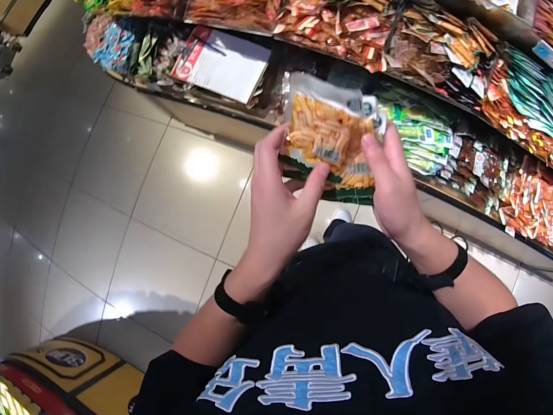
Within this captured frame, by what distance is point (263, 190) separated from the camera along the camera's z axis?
295 mm

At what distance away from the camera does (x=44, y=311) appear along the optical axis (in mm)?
1521

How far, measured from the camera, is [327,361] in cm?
23.7

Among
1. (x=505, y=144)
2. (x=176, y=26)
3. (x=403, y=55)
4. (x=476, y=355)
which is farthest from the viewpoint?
(x=176, y=26)

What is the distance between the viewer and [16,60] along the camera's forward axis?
64.60 inches

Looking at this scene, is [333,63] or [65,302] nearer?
[333,63]

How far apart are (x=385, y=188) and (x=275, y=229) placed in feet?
0.381

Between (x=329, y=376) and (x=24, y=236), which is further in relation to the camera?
(x=24, y=236)

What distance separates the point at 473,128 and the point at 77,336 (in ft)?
7.803

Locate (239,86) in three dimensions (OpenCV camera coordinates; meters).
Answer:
(-0.119, -0.393, 0.896)

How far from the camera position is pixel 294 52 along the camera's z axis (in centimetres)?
85.9

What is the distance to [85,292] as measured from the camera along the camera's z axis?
1.556 m

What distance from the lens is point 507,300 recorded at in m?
0.289

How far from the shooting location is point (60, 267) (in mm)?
1572

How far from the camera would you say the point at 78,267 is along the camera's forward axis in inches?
60.94

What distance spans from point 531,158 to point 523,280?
115.8cm

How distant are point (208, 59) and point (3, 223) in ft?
6.702

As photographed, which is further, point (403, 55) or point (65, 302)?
point (65, 302)

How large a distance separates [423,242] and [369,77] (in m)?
0.722

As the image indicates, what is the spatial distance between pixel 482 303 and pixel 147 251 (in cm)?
166.2

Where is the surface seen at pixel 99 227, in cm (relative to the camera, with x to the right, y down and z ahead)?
(-108.2, 12.4, 157.6)

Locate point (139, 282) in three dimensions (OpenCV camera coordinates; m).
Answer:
(-0.810, 0.445, 1.582)

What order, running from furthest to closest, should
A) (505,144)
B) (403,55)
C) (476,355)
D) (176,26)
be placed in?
(176,26) → (505,144) → (403,55) → (476,355)
